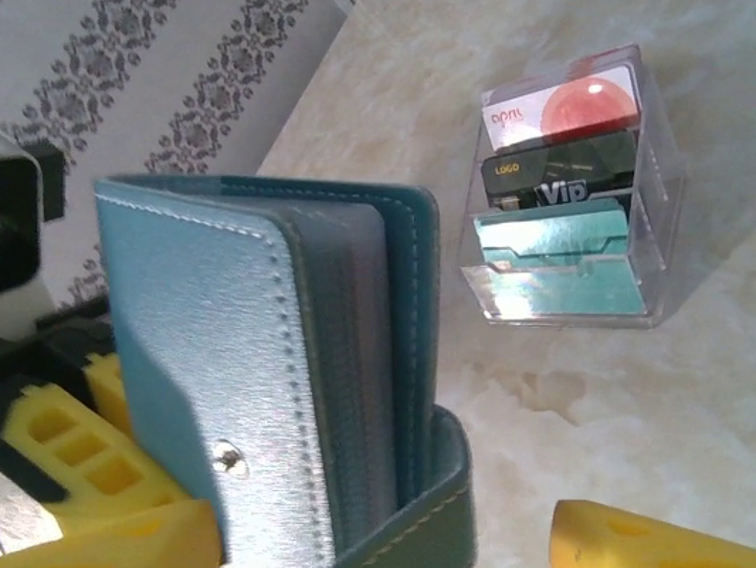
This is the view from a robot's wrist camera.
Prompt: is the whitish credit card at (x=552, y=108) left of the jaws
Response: no

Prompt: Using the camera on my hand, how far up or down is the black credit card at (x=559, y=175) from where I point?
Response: up by 1.1 centimeters

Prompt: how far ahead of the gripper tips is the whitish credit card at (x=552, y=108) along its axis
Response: 24.8 centimeters

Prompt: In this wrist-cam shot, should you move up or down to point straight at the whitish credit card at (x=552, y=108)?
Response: up

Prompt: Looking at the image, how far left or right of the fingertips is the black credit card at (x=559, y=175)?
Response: right by 9.6 centimeters

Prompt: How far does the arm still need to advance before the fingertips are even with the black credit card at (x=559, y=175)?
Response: 23.4 centimeters

